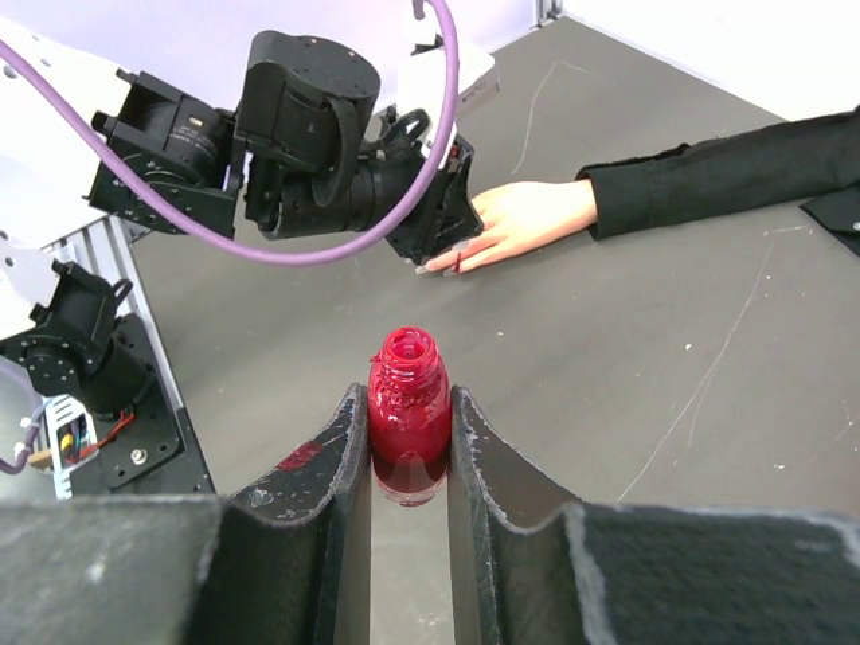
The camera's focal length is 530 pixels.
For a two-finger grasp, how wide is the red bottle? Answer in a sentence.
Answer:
I'd estimate 19 mm.
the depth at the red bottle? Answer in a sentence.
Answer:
That's 118 mm.
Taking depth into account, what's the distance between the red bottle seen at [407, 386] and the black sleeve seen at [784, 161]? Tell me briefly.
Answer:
537 mm
